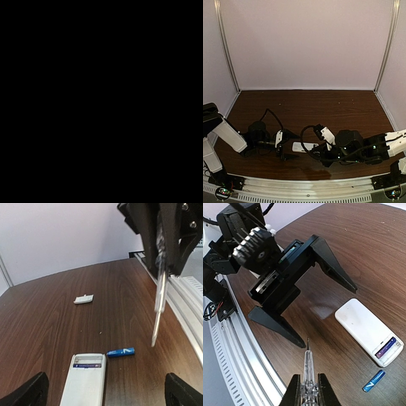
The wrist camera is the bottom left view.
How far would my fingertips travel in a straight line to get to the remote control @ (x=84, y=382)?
roughly 9.6 centimeters
